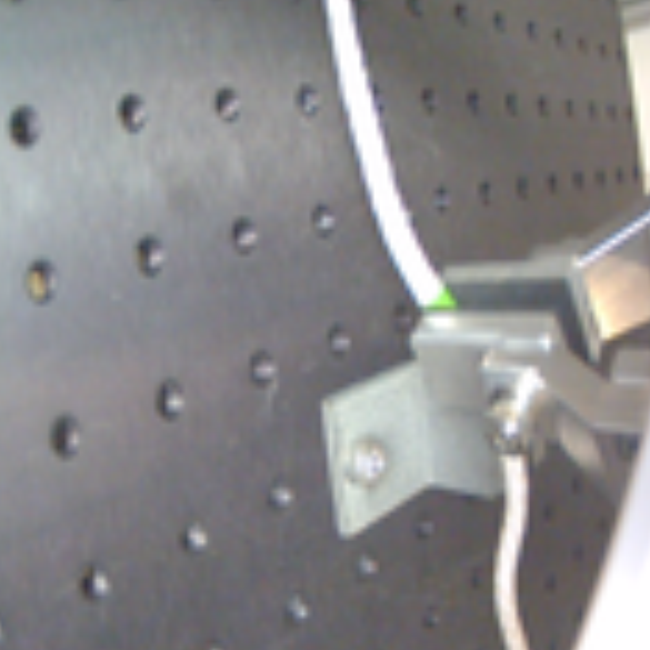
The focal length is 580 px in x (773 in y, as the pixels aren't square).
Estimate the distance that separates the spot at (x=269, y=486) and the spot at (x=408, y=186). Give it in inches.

approximately 3.1 inches

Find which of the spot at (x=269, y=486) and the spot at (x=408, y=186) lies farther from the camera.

the spot at (x=408, y=186)

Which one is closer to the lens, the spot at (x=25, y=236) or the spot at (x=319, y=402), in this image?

the spot at (x=25, y=236)

